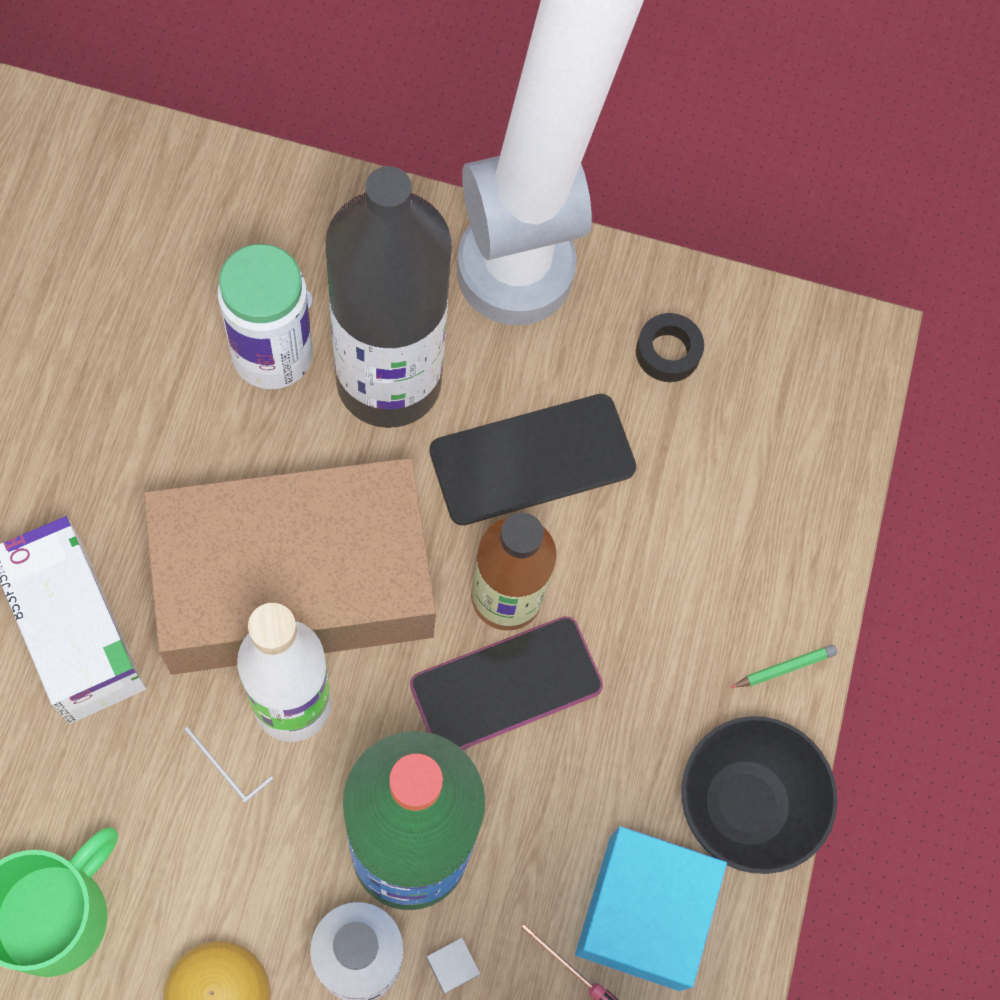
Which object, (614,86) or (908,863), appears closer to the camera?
(908,863)

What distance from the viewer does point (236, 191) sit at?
4.586ft

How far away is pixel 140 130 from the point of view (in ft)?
4.631

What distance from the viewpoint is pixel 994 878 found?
2.183m

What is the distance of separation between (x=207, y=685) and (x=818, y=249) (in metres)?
1.520

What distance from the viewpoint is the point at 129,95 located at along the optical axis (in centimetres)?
250.0

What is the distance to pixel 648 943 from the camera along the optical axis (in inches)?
45.35

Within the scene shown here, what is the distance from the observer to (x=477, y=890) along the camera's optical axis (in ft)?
3.985

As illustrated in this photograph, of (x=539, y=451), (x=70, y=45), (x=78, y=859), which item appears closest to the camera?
(x=78, y=859)

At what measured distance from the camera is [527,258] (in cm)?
130.1

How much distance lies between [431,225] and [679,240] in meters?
1.424

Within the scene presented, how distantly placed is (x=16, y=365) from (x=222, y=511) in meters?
0.247

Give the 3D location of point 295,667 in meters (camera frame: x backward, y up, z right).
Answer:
(-1.087, -0.112, -0.137)

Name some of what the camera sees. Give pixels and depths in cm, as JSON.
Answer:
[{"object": "bottle", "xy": [284, 674], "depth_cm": 108.7}]

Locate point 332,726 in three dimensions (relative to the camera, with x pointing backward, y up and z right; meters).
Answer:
(-1.249, -0.174, -0.129)

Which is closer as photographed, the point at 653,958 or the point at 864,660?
the point at 653,958

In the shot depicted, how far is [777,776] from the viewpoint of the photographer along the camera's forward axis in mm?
1252

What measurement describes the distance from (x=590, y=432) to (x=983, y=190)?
145.1 centimetres
